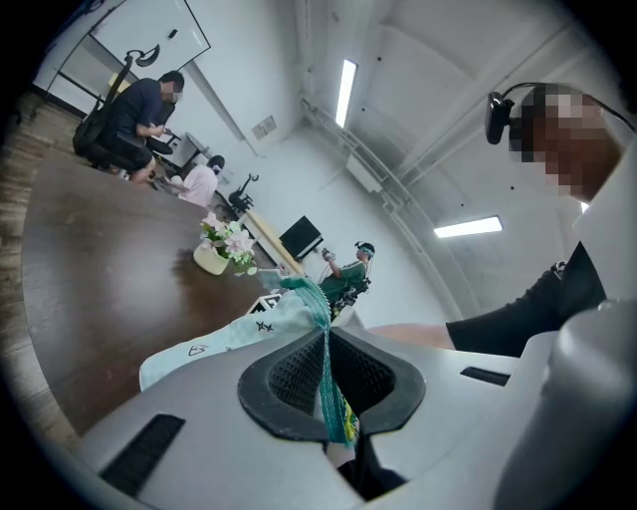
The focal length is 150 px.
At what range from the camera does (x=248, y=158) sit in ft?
10.663

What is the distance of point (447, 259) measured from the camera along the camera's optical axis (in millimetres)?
3401

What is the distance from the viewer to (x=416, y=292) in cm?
360.6

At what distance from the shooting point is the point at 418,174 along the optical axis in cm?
256.3

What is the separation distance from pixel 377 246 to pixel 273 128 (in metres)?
3.837

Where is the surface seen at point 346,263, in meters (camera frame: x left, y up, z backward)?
(-0.550, -0.222, -3.549)

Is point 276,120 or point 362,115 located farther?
point 276,120

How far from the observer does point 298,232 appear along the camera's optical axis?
1.954 m

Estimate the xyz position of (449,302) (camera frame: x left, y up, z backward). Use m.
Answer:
(-3.479, -1.338, -3.376)

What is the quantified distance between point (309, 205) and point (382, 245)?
203.5 centimetres

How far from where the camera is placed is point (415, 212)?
3.176 metres

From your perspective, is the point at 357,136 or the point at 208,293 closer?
the point at 208,293

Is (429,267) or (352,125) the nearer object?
(352,125)

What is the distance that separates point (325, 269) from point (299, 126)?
3915mm

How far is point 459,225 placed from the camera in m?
1.796

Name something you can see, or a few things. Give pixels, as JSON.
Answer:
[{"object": "pencil pouch", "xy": [224, 343]}]

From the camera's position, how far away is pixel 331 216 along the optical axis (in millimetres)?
3536

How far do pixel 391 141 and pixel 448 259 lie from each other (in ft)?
10.675
